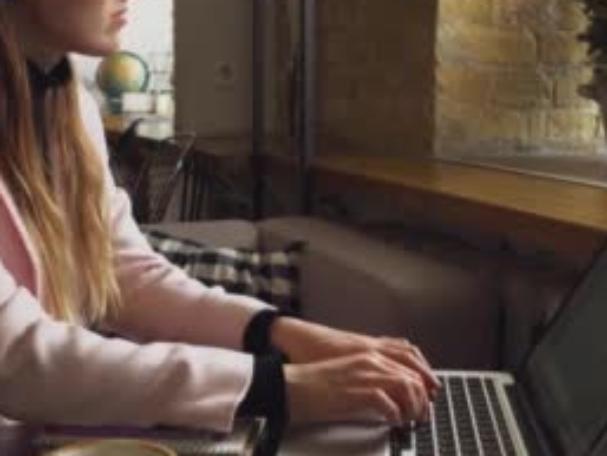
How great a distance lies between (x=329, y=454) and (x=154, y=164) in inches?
72.8

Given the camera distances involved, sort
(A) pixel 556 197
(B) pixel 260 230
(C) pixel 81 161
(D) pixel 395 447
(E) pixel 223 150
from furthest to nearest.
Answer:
(E) pixel 223 150 > (B) pixel 260 230 > (A) pixel 556 197 > (C) pixel 81 161 > (D) pixel 395 447

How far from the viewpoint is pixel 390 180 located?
5.76ft

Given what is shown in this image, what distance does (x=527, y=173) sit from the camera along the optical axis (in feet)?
5.91

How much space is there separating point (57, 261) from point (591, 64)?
1404 millimetres

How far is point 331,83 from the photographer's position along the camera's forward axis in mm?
2639

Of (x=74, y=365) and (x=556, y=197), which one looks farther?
(x=556, y=197)

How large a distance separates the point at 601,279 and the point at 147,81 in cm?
549

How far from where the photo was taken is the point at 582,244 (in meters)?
1.23

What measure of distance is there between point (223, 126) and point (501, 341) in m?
1.67

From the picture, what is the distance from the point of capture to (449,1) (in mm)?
2055

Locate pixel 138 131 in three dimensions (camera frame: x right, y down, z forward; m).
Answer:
(-0.55, -0.32, 3.13)

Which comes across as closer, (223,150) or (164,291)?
(164,291)

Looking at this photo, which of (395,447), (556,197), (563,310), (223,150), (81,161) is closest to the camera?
(395,447)

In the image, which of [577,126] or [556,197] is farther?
[577,126]

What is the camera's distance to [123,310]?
4.08 feet

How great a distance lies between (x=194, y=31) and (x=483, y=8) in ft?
4.02

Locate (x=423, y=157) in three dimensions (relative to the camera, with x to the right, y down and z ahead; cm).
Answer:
(27, -16, 214)

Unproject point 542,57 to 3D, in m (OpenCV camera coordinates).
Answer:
(0.54, -0.39, 2.17)

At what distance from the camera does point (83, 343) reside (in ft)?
2.91

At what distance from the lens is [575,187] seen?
159 cm

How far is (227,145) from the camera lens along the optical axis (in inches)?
112

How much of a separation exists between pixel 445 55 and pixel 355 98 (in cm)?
44
